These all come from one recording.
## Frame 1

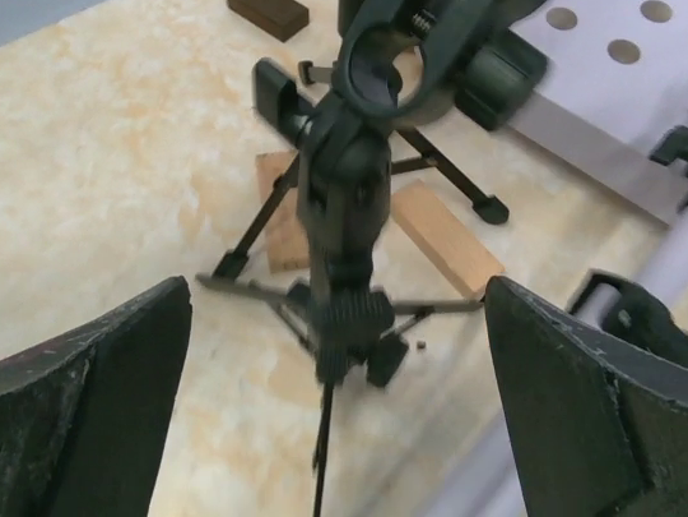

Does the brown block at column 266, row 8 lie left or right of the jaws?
Left.
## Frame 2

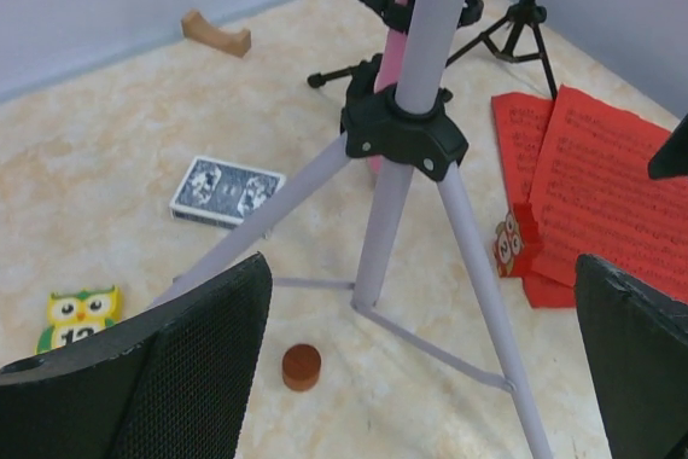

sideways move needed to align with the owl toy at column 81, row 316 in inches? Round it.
Left 10 inches.
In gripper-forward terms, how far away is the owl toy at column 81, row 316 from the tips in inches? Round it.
Approx. 4 inches.
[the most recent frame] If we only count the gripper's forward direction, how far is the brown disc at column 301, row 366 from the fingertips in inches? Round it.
Approx. 3 inches.
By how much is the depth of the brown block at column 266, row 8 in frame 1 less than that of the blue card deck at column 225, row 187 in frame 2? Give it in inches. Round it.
3 inches.
